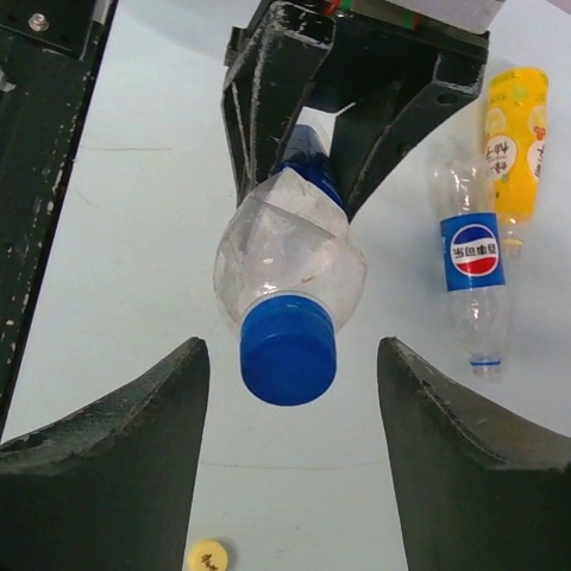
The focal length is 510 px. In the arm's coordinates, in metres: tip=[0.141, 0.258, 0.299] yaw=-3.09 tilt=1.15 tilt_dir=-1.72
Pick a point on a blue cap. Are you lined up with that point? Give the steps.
Blue cap: pixel (287, 330)
Going straight down, the gripper lands at: (290, 347)
Gap right in the image ≈ -0.001 m
Gap up in the image ≈ 0.005 m
Image right, in the arm's axes = (cos(yaw), sin(yaw)) = (cos(-3.09), sin(-3.09)) = (-0.999, -0.052)
Image up, in the arm's axes = (-sin(yaw), cos(yaw)) = (0.052, -0.999)
Move = gap right × image right + gap up × image up = -0.001 × (-0.999, -0.052) + 0.005 × (0.052, -0.999) = (0.001, -0.005) m
Goal = tip + move = (0.141, 0.258) + (0.001, -0.005) = (0.142, 0.253) m
Distance to move = √(0.001² + (-0.005)²) = 0.005 m
Lined up (within 0.02 m)? 0.005 < 0.02, so yes
